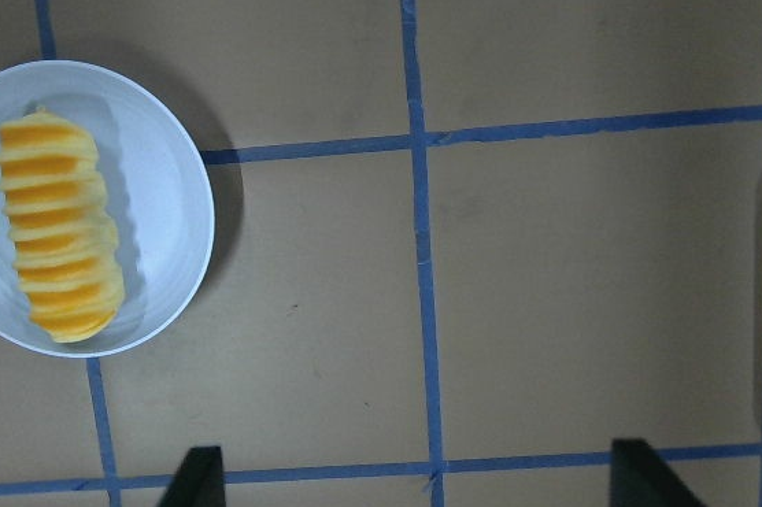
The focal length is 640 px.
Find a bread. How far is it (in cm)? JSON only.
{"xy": [63, 233], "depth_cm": 40.9}
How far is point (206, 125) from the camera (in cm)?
43.7
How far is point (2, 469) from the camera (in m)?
0.487
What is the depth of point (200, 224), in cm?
43.4
